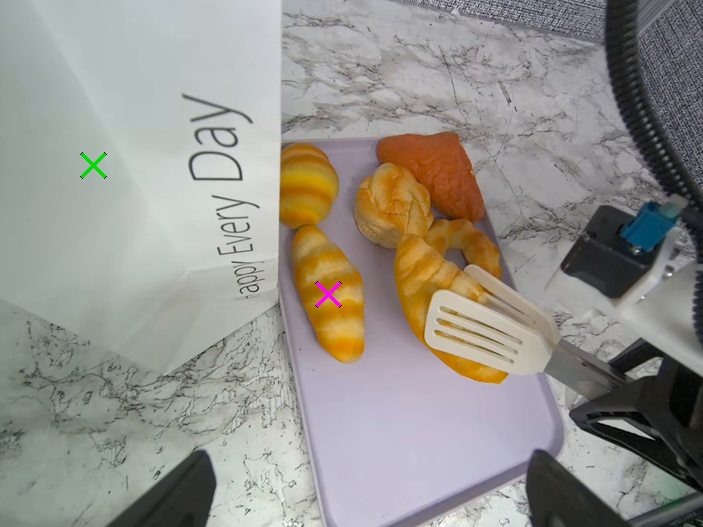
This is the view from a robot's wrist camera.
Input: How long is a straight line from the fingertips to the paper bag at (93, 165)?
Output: 122 mm
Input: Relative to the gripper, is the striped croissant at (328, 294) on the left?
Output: yes
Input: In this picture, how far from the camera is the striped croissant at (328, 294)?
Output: 293 mm
